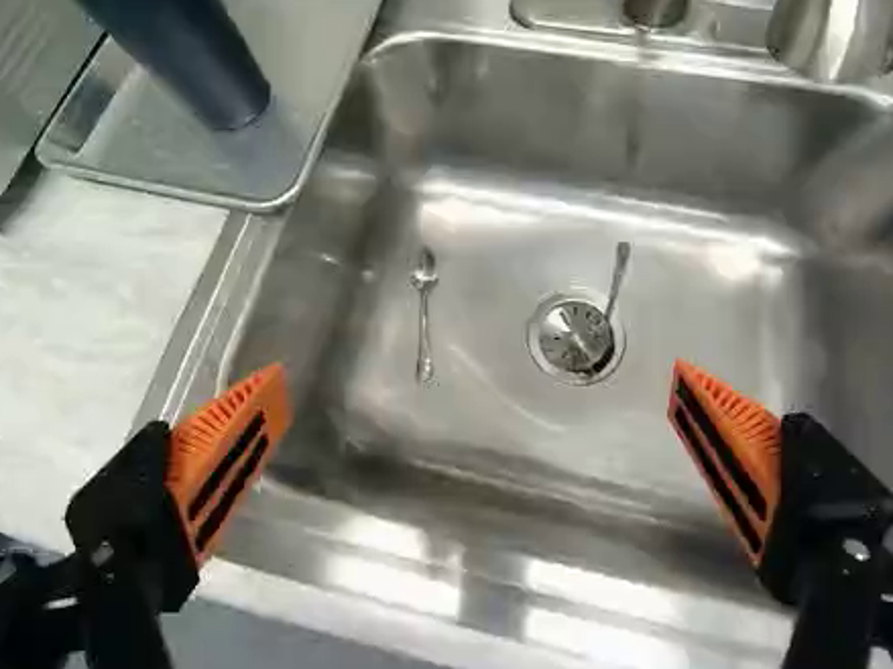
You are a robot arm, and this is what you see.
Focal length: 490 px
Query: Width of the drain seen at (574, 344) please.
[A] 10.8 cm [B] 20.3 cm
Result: A
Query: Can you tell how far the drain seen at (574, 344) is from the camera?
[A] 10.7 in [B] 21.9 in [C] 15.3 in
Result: B
